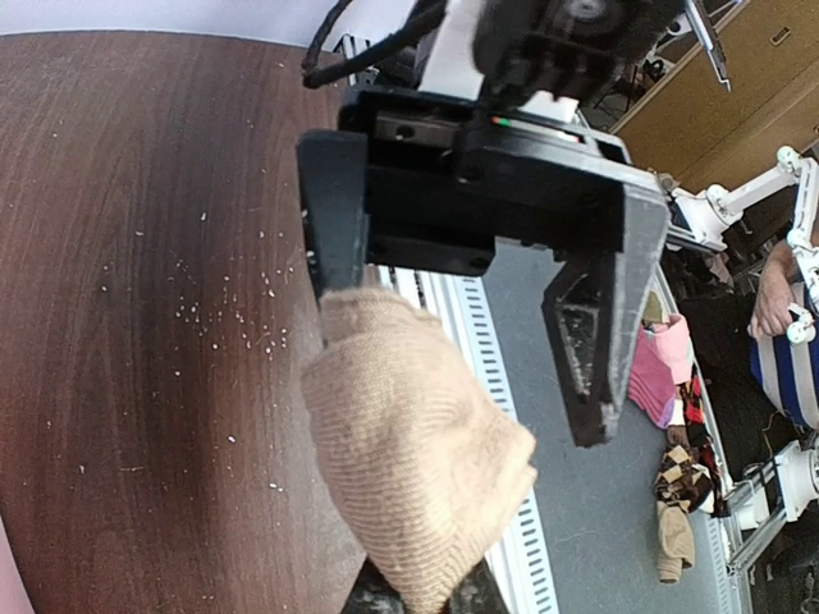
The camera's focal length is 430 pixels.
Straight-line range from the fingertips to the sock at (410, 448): 40 mm.
